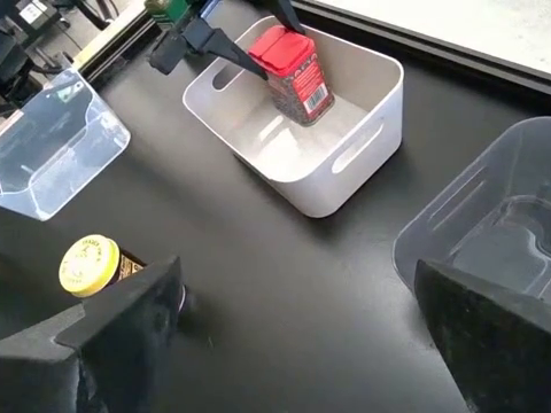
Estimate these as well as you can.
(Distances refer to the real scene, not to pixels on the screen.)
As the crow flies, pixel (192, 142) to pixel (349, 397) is 35.3 cm.
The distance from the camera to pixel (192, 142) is 49.1 cm.
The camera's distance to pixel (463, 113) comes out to 35.8 cm.
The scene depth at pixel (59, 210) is 52.9 cm.
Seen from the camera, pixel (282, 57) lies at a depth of 35.6 cm.
